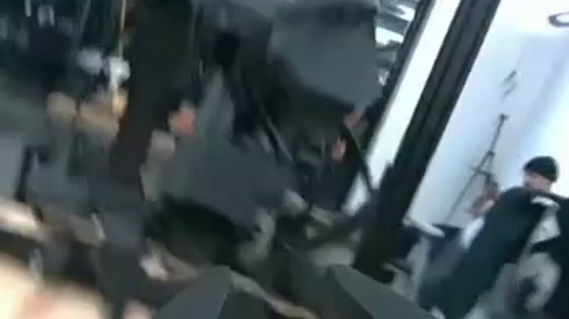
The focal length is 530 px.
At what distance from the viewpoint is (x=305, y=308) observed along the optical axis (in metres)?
0.292

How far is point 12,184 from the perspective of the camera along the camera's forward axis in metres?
3.171

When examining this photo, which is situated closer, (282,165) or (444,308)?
(282,165)

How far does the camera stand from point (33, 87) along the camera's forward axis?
4.328 metres

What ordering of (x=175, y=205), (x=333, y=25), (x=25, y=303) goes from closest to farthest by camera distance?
(x=175, y=205), (x=333, y=25), (x=25, y=303)

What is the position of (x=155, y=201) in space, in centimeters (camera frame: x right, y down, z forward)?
(-6.5, 2.1, 25.9)

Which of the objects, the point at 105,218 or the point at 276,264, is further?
the point at 276,264

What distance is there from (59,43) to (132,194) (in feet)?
14.905

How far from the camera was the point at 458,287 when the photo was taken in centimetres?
241.7

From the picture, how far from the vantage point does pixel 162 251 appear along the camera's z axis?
27.7 cm

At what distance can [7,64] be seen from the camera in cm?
427.6

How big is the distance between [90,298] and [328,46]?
546mm

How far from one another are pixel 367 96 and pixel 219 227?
10.0cm

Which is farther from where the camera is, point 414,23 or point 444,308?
point 414,23

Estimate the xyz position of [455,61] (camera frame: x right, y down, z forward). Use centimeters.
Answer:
(20.4, -11.8, 67.1)

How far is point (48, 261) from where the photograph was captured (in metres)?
0.676

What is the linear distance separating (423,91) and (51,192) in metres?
0.519

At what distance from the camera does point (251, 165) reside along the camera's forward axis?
26.6 centimetres

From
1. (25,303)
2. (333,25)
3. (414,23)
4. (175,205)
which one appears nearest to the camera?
(175,205)

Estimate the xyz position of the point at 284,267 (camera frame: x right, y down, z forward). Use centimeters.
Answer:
(-0.1, 6.0, 28.9)

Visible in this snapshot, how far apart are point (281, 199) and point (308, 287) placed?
0.053m

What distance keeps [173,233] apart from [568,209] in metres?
2.654

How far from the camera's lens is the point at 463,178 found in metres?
4.653
